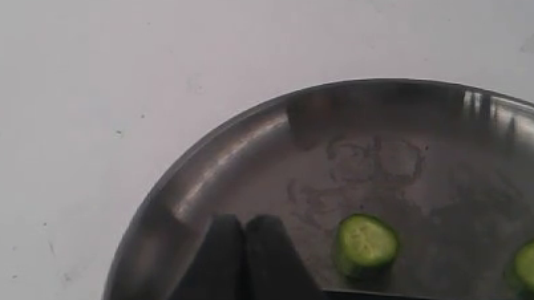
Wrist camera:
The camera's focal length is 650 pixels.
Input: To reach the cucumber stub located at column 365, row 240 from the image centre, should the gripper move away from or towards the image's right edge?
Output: Towards.
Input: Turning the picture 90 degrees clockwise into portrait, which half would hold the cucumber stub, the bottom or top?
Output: Bottom.
